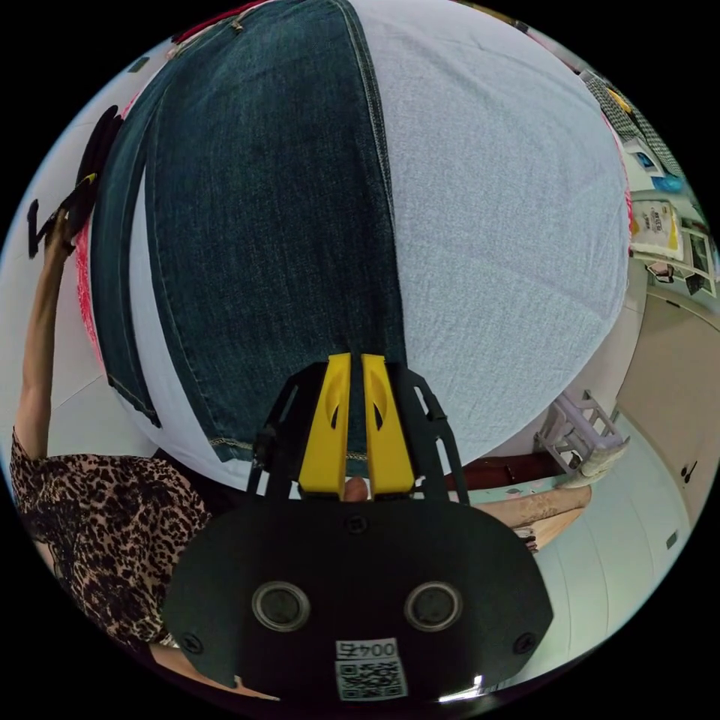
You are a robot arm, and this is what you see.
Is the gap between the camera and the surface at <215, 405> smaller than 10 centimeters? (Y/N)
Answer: N.
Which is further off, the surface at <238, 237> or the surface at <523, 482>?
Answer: Of the surface at <238, 237> and the surface at <523, 482>, the more distant from the viewpoint is the surface at <523, 482>.
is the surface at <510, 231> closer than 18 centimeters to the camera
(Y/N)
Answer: Y.
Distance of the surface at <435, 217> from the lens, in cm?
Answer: The distance from the camera to the surface at <435, 217> is 11.3 centimeters.
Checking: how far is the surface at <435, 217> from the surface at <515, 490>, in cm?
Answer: The surface at <435, 217> and the surface at <515, 490> are 142.4 centimeters apart.
